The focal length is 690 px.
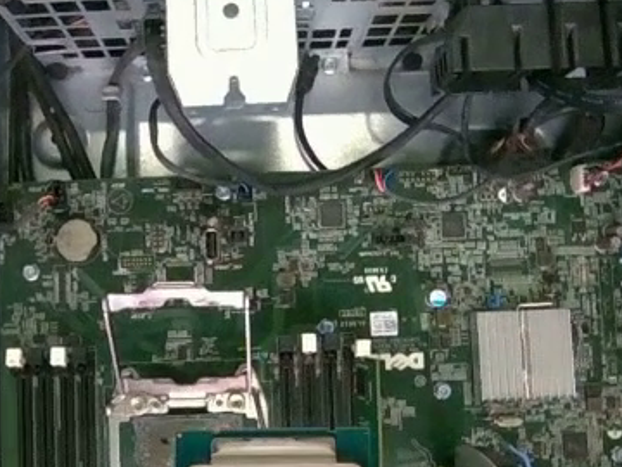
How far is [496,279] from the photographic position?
338 mm

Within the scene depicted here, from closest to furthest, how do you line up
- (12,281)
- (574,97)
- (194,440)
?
(194,440)
(574,97)
(12,281)

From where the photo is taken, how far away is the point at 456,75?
0.901ft

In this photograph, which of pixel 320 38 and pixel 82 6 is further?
pixel 320 38

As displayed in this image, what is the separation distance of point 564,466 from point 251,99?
0.740 feet

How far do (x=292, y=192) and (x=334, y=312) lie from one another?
0.197ft

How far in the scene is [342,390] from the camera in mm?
320

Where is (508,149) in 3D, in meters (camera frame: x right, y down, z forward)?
(0.093, -0.040, 0.340)

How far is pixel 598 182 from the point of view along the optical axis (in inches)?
13.66

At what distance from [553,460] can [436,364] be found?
7.1 centimetres

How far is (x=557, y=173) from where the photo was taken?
347mm

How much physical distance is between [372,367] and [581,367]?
105mm

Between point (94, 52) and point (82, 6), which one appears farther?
point (94, 52)

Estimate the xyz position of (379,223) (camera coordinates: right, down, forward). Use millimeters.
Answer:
(32, -4, 336)

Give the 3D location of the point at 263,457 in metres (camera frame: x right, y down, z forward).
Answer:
(-0.011, 0.052, 0.158)

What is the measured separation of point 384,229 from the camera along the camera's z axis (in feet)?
1.10

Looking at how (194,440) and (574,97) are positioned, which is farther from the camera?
(574,97)

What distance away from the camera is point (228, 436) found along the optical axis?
158 mm

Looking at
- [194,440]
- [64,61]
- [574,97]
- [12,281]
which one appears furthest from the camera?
[64,61]

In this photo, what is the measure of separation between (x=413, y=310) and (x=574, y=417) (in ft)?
0.30

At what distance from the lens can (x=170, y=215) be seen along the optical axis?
12.89 inches

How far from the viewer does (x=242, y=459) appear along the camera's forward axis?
0.16m
